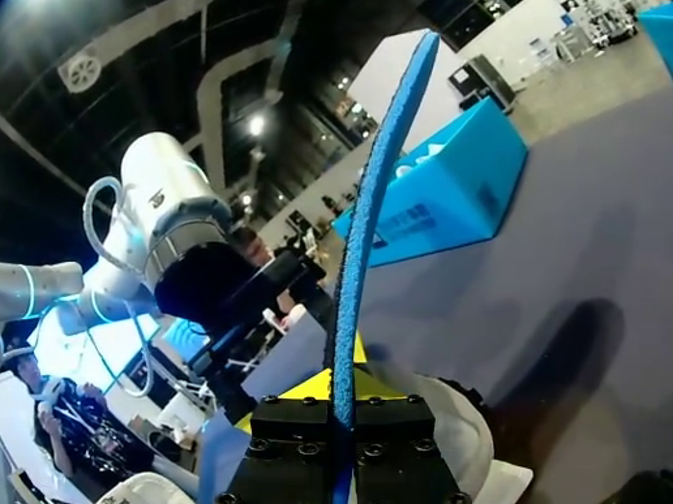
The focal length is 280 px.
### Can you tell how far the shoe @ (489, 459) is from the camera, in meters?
I'd say 0.093 m.

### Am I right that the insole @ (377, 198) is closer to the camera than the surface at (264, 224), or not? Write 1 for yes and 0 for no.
1

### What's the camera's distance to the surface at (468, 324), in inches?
10.1 in, roughly.

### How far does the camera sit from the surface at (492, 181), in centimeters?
36.0 cm from the camera.

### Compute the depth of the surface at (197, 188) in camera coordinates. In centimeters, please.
Estimated at 24.0 cm.

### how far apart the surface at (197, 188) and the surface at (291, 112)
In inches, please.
Around 314.8 in, point to point.

